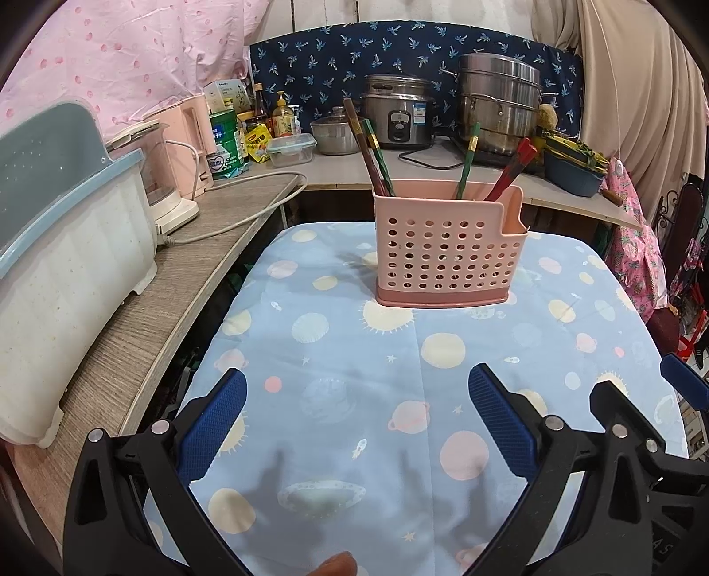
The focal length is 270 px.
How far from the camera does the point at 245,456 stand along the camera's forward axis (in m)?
0.21

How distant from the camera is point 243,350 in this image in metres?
0.30

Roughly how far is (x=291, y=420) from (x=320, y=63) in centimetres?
120.3

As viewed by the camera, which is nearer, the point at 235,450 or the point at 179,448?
the point at 179,448

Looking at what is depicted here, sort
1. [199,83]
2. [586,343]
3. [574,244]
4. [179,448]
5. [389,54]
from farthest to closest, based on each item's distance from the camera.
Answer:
[389,54]
[199,83]
[574,244]
[586,343]
[179,448]

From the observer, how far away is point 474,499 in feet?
0.54

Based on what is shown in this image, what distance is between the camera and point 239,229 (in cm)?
39.8

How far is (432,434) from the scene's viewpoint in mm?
217

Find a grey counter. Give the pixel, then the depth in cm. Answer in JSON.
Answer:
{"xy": [146, 310], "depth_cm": 26.8}

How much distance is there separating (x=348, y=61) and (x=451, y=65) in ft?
1.34

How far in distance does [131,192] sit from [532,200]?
2.536 feet

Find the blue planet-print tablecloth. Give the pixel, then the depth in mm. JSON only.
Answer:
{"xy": [355, 355], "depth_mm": 292}

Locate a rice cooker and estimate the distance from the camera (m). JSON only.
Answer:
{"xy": [399, 115], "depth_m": 0.717}

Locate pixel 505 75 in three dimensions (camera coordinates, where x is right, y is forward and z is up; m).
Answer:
(0.416, 0.493, 0.587)

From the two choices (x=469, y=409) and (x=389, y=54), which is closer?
(x=469, y=409)

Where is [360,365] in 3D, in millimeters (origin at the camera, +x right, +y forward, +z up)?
(6, 281, -83)

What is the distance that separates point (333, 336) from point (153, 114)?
613 mm

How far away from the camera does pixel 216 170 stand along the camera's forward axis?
0.66 m

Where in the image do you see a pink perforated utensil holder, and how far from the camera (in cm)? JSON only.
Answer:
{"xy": [446, 248], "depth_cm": 28.5}

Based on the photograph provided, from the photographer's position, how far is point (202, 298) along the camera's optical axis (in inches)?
11.48

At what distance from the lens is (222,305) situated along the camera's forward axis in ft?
1.26
